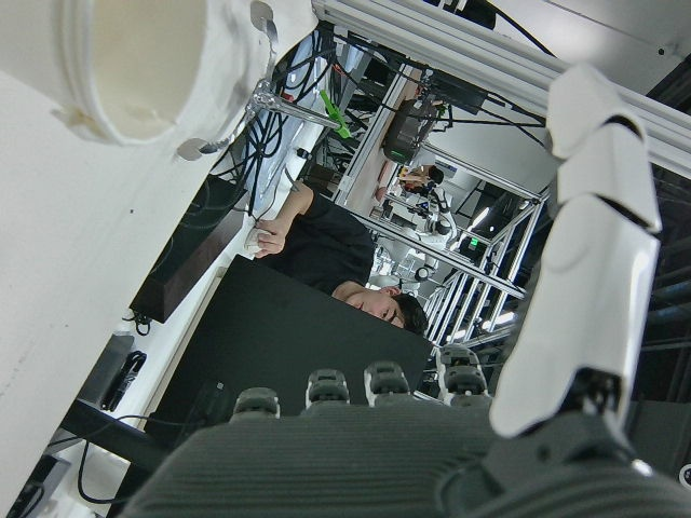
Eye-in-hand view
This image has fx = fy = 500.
Q: depth check: pixel (64, 97) vs pixel (149, 183), which is farther
A: pixel (149, 183)
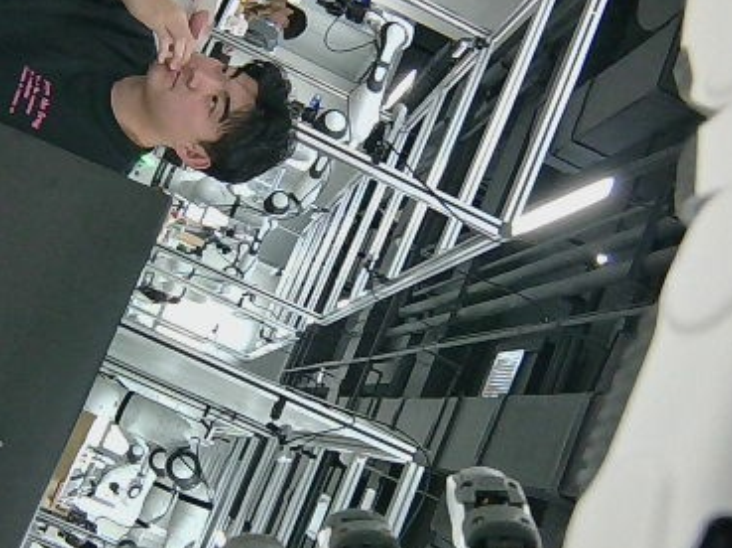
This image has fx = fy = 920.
Q: depth check: pixel (40, 402) vs pixel (673, 332), which is farther
A: pixel (40, 402)
